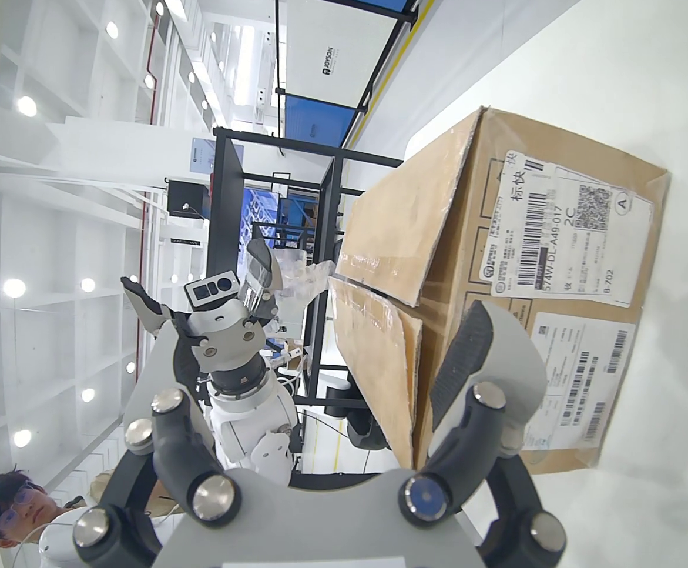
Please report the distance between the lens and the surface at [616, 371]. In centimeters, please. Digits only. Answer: 20.6
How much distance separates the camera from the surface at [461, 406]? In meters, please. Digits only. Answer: 0.072
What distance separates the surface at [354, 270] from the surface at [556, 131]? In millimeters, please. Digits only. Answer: 237
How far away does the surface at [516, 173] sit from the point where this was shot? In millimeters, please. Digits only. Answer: 166
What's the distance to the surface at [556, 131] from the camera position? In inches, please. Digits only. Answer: 6.5
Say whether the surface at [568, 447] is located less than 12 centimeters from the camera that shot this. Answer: No
